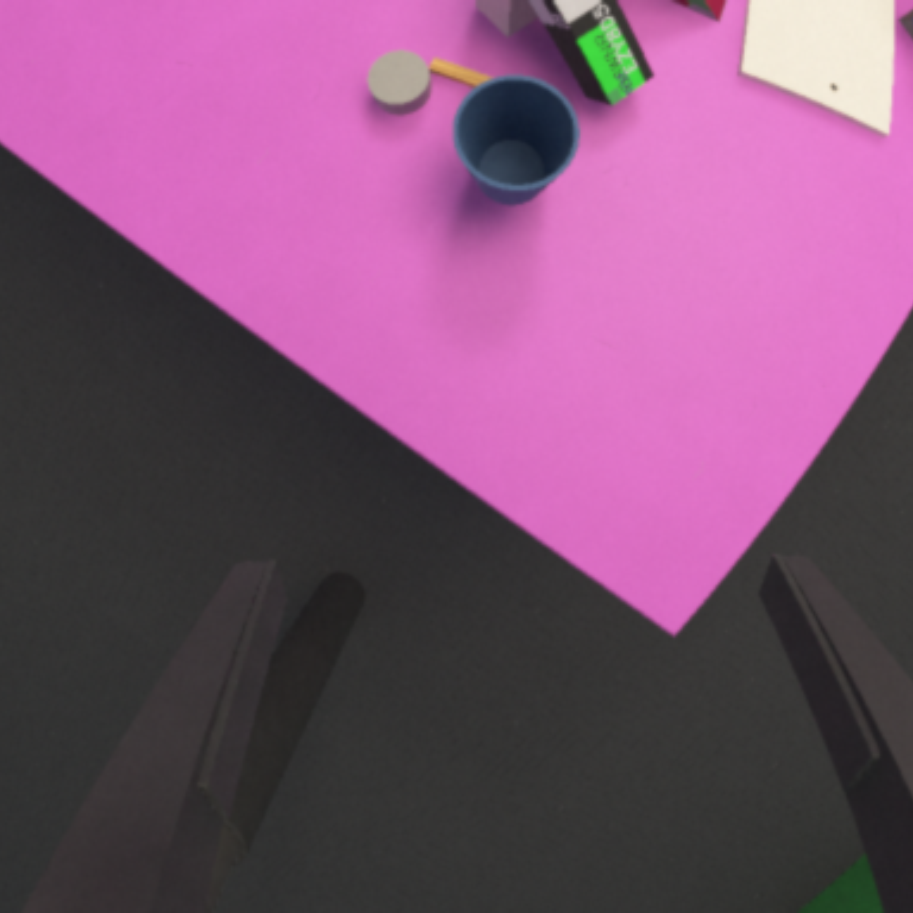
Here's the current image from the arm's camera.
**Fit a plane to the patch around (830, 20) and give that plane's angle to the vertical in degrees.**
Approx. 90°.

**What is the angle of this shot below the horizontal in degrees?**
Approx. 79°.

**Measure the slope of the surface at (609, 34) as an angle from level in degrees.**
Approx. 38°.

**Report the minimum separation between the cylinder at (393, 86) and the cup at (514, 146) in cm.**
Approx. 5.2 cm.

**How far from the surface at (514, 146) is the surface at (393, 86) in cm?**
Approx. 9.3 cm.

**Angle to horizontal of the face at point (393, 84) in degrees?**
Approx. 0°.

